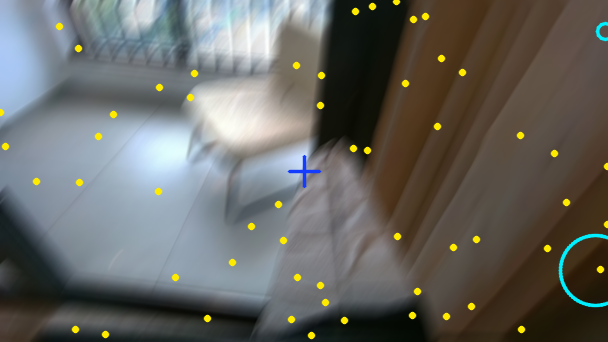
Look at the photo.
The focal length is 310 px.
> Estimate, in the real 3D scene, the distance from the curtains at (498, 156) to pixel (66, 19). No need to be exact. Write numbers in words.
One hundred inches
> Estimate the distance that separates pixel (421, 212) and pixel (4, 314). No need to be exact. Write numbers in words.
Fifty-six inches
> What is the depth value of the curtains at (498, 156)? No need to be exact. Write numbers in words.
Twelve inches
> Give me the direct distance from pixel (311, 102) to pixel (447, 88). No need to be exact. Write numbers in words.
Forty-two inches
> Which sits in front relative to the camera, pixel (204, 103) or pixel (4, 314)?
Pixel (4, 314)
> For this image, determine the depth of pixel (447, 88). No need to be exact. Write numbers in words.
Fifteen inches
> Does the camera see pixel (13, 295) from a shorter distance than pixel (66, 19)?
Yes
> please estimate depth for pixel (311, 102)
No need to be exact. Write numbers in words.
Fifty-five inches
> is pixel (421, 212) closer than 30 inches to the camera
Yes
